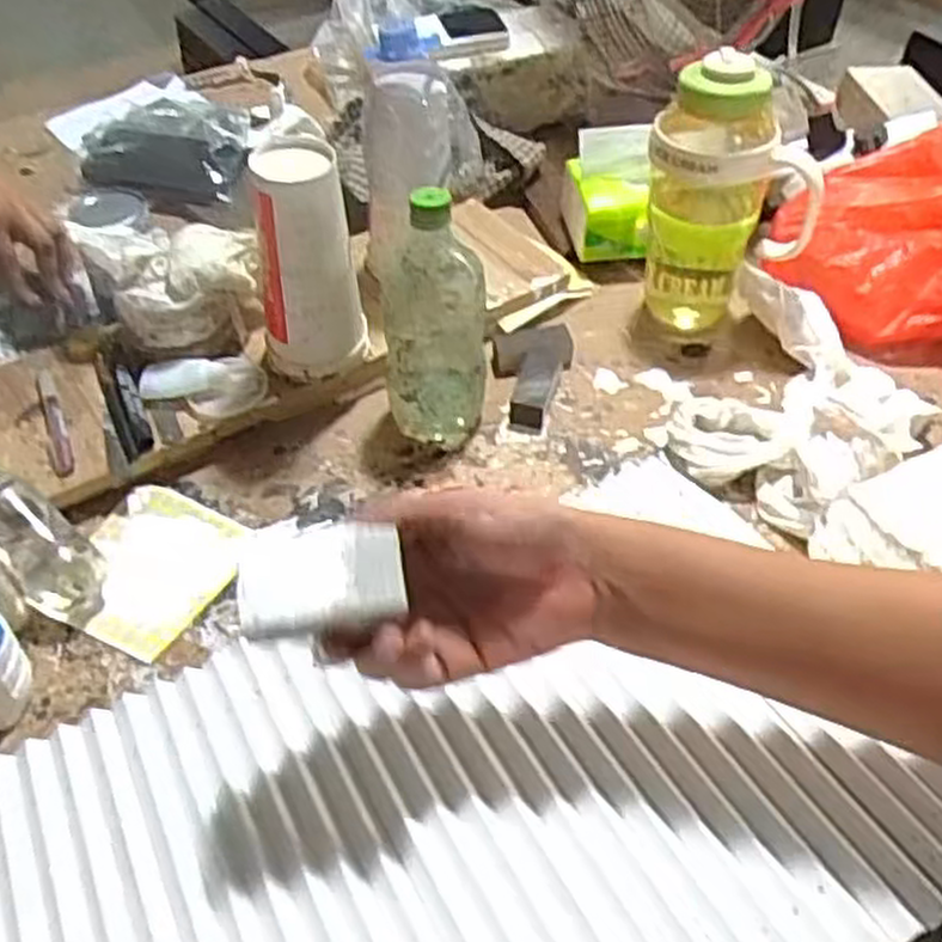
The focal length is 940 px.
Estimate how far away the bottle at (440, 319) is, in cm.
72.8
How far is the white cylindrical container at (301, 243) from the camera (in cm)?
73.1
